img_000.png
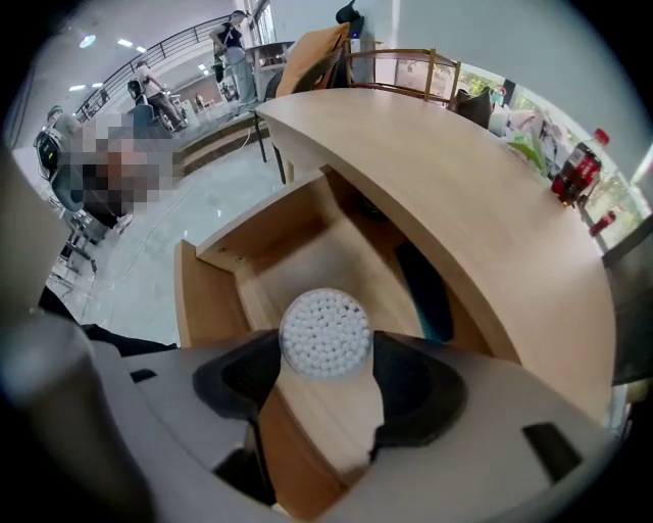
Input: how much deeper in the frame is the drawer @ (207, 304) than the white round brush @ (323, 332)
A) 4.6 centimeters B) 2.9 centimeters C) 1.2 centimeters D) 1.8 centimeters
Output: A) 4.6 centimeters
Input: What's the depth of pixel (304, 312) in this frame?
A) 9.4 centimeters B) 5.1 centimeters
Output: A) 9.4 centimeters
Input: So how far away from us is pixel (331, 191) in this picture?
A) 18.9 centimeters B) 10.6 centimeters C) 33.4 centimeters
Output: A) 18.9 centimeters
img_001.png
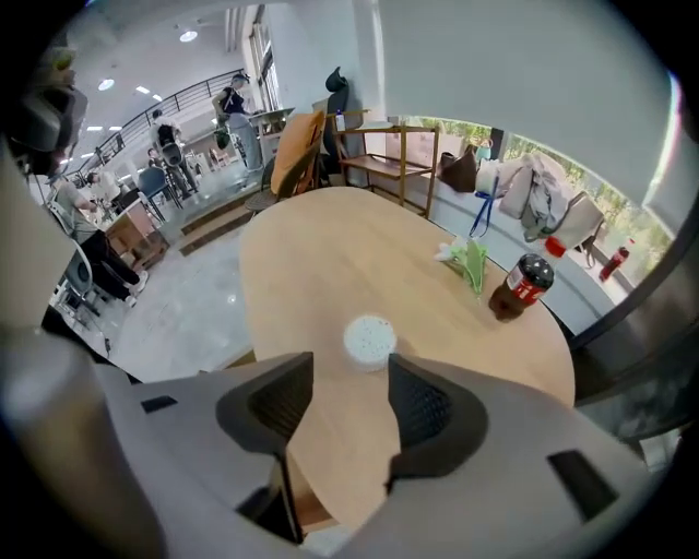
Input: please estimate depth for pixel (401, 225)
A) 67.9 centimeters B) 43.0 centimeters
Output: B) 43.0 centimeters
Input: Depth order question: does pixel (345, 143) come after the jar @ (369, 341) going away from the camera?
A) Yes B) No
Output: A) Yes
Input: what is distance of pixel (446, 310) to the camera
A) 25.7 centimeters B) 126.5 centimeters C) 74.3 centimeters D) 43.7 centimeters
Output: A) 25.7 centimeters
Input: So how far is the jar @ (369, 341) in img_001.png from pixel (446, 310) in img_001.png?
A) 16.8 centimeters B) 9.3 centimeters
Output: A) 16.8 centimeters
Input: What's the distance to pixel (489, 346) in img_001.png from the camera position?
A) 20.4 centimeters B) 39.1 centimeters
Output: A) 20.4 centimeters
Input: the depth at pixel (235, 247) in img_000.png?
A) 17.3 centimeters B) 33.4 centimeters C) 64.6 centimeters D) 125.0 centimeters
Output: A) 17.3 centimeters
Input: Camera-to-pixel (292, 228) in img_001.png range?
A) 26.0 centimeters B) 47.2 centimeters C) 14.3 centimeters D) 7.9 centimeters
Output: B) 47.2 centimeters
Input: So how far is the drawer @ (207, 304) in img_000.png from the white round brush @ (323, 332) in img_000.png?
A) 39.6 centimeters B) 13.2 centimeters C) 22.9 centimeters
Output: B) 13.2 centimeters
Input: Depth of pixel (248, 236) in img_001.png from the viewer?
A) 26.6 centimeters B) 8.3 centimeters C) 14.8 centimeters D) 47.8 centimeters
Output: D) 47.8 centimeters
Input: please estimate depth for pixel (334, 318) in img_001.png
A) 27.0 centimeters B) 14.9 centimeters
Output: A) 27.0 centimeters
